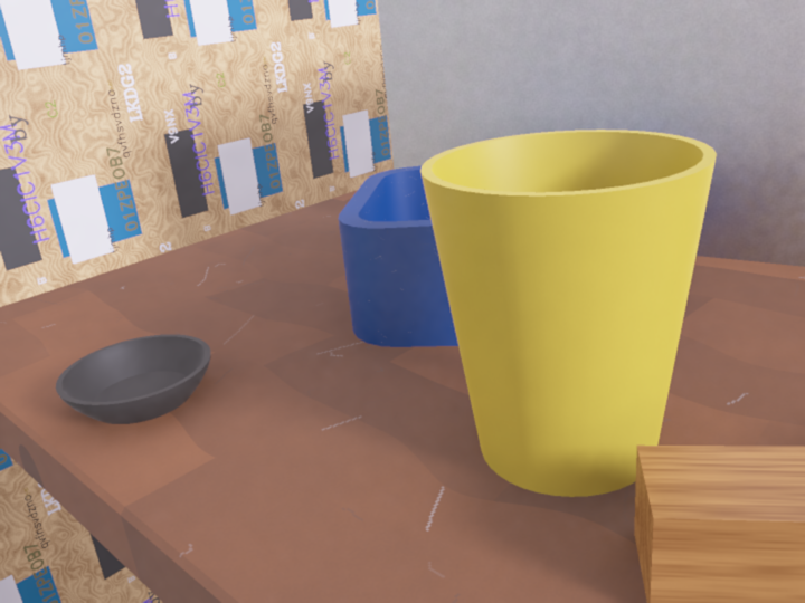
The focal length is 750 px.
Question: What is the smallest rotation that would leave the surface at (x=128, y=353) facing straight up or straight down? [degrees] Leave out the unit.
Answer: 60

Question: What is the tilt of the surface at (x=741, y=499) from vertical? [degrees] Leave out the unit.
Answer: 90

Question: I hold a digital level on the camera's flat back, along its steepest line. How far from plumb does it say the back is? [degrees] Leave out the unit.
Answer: 22

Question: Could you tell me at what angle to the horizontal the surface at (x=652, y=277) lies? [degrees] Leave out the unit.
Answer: 83

